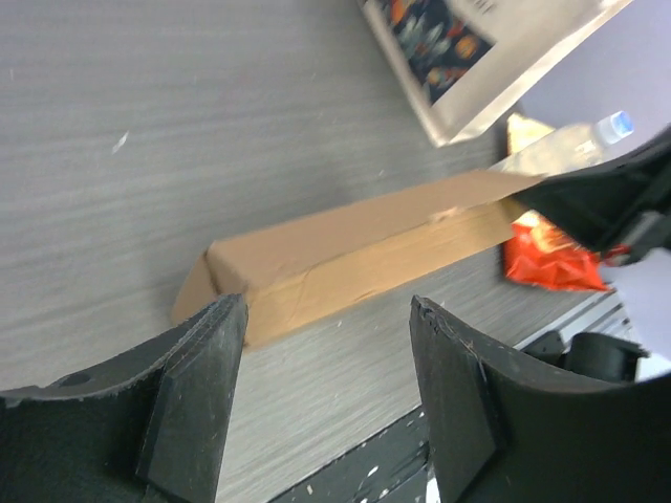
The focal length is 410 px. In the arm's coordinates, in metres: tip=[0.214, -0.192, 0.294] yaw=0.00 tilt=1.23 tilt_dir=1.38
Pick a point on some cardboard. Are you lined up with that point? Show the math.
Cardboard: pixel (299, 271)
Where the gripper would land if it went straight down: (249, 331)
Offset right in the picture: about 0.021 m
Offset up in the picture: about 0.032 m
Picture right, in the arm's axes = (cos(yaw), sin(yaw)) = (cos(0.00), sin(0.00)) = (1.000, 0.000)
Picture up, in the arm's axes = (-sin(yaw), cos(yaw)) = (0.000, 1.000)
Move = offset right * picture right + offset up * picture up = 0.021 * (1.000, 0.000) + 0.032 * (0.000, 1.000) = (0.021, 0.032) m
Goal = tip + move = (0.214, -0.192) + (0.021, 0.032) = (0.235, -0.160) m
Distance to move = sqrt(0.021^2 + 0.032^2) = 0.038 m
Lined up (within 0.02 m)? 0.038 >= 0.02, so no
